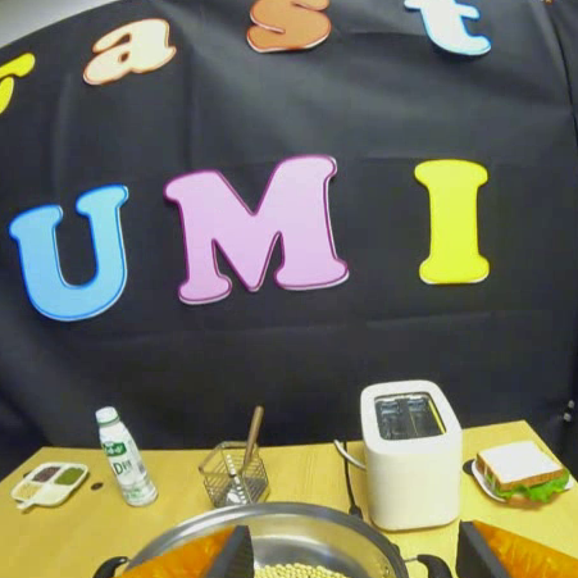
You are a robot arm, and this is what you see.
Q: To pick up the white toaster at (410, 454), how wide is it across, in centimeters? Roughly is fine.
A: Approx. 12 centimeters.
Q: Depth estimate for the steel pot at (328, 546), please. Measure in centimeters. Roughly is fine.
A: Approx. 42 centimeters.
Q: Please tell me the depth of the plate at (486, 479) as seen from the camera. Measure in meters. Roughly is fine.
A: Approx. 0.61 meters.
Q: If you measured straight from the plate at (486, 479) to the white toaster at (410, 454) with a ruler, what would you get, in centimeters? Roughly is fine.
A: Approx. 21 centimeters.
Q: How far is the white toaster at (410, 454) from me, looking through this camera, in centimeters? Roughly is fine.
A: Approx. 49 centimeters.
